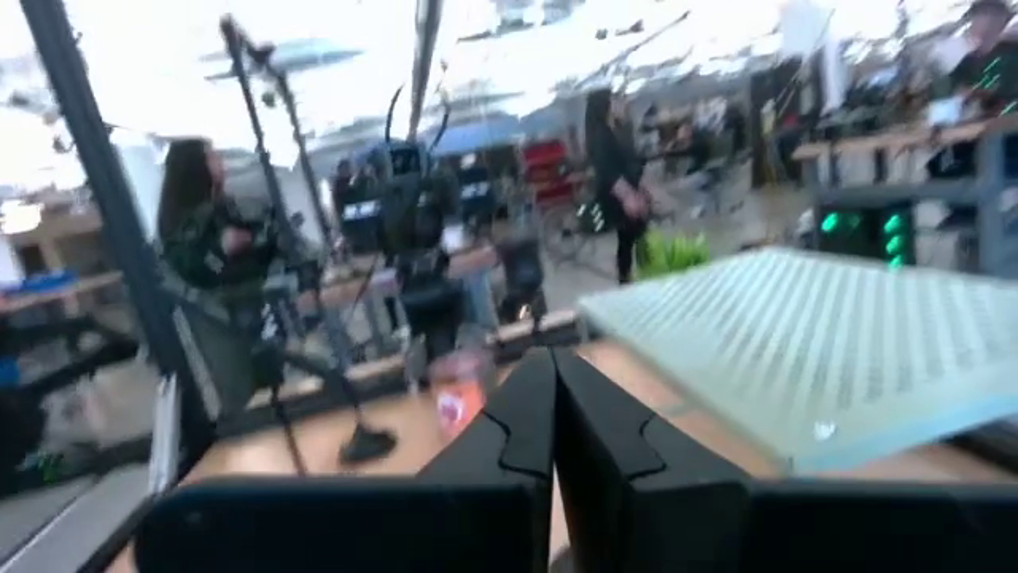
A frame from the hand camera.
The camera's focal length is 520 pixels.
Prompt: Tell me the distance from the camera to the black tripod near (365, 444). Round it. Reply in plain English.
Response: I'd say 23 in.

